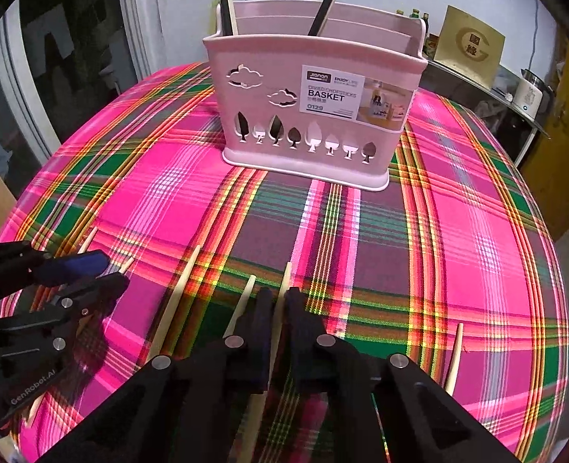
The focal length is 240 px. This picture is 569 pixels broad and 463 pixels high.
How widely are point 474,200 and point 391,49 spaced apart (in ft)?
0.52

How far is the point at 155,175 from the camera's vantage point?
0.18 meters

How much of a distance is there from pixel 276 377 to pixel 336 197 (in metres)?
0.13

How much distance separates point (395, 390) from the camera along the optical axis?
0.178 feet

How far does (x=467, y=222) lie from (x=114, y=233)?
290 mm

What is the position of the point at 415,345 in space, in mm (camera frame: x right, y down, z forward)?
(74, 63, 106)

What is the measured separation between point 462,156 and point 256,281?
11.04 inches

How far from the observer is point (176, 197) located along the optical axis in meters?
0.17

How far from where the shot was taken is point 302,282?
13.1 cm

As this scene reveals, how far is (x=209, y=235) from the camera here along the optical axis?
14.8 cm

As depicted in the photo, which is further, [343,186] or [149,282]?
[343,186]

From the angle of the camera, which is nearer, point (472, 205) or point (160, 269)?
point (160, 269)

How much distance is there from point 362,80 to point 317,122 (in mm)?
44

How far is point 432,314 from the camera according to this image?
11.6 cm

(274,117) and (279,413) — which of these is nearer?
(279,413)

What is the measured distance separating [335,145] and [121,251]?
173mm

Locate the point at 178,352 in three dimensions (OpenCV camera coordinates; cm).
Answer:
(-5.6, 6.5, 10.5)

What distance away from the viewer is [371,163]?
0.16m

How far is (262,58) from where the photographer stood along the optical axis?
0.379ft

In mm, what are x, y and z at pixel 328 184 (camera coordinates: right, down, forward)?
(34, -36, 178)

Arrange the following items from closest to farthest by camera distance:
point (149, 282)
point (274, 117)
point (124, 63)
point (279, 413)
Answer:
1. point (279, 413)
2. point (149, 282)
3. point (274, 117)
4. point (124, 63)

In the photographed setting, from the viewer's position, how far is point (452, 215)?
162 mm

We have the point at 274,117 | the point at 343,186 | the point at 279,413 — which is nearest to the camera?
the point at 279,413
